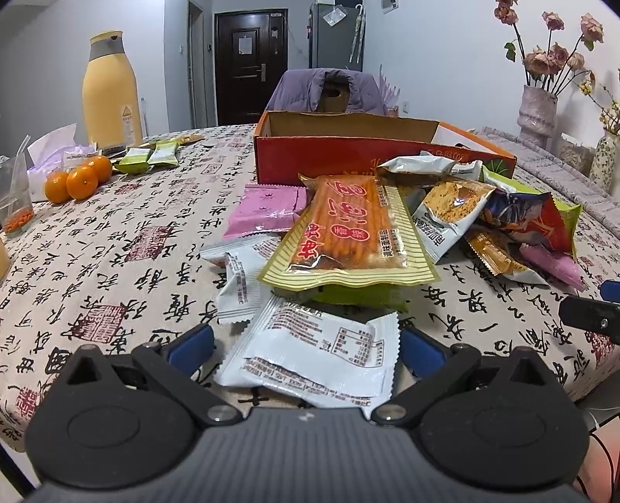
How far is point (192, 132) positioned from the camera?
0.68m

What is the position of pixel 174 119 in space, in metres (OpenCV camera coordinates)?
(-1.352, -1.410, 2.468)

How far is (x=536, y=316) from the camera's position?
0.531 feet

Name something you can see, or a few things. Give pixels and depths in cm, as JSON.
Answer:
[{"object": "purple packet", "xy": [267, 211], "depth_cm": 23.2}, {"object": "open red cardboard box", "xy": [372, 155], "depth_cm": 27.5}, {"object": "tall yellow bottle", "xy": [111, 89], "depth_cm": 42.5}, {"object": "white packet", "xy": [318, 348], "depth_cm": 13.6}, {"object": "purple jacket", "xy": [297, 91], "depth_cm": 114.7}, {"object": "orange-and-yellow packet", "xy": [349, 232], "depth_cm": 18.4}]

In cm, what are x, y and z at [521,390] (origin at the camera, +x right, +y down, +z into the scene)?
(5.6, 3.5, 5.5)

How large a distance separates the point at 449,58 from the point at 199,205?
1.62 m

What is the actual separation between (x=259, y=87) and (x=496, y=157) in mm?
4695

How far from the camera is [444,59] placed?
1.21 meters

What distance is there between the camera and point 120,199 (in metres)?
0.32

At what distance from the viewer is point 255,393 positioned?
12.6 centimetres

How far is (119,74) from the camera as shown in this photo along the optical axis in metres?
0.42

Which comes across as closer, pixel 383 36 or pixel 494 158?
pixel 494 158

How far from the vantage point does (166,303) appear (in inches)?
6.82

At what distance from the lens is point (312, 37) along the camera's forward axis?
2.40 m

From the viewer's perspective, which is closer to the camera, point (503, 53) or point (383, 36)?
point (503, 53)

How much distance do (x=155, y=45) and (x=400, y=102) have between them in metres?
2.22

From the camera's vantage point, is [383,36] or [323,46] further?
[323,46]

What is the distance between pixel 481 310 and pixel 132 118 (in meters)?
0.70
